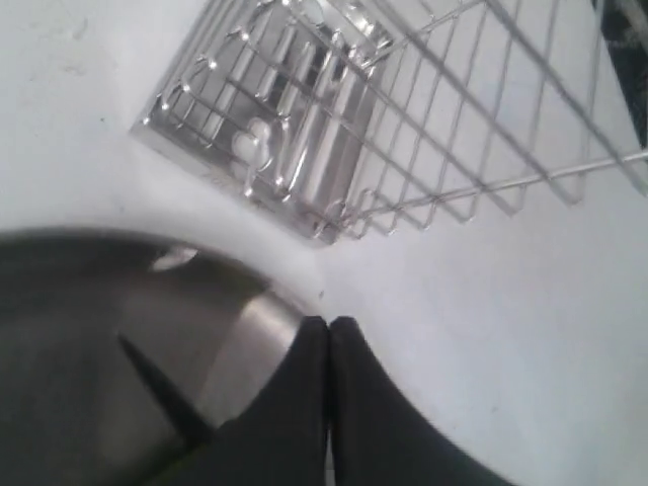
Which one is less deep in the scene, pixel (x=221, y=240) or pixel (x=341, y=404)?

Closer: pixel (x=341, y=404)

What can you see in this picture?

A metal wire rack stands on a white surface near a round, shiny metal vessel, with dark gripper jaws at the bottom edge.

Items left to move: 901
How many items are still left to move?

901 items

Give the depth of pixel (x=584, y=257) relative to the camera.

441 millimeters.

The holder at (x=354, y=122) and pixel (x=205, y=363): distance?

The distance is about 167 millimeters.

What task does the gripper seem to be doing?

Possibly handling something in the metal vessel

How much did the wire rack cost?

The photo doesn't show what the wire rack cost.

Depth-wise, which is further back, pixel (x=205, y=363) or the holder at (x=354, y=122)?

The holder at (x=354, y=122), by depth.

